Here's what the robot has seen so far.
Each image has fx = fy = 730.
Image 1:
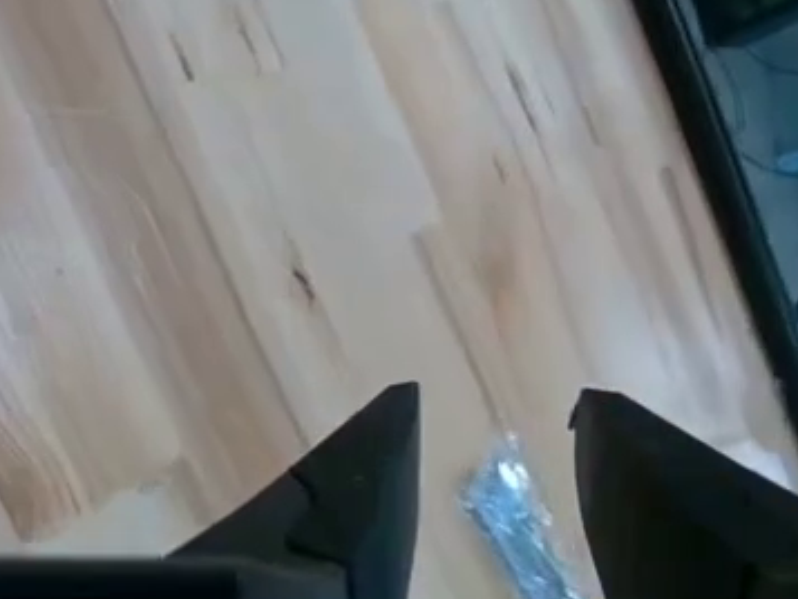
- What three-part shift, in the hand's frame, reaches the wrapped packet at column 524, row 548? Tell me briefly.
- The fingertips need to go 2.4 centimetres right, 13.3 centimetres down and 12.6 centimetres forward.
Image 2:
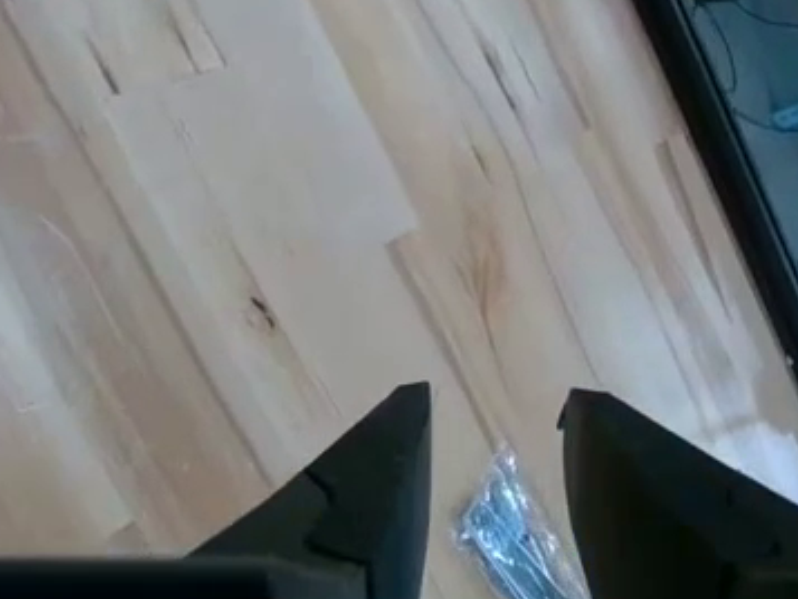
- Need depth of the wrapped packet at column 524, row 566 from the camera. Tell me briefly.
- Roughly 25.1 centimetres.
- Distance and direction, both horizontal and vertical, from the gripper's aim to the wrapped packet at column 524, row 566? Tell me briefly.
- That's 2.2 centimetres right and 12.4 centimetres down.
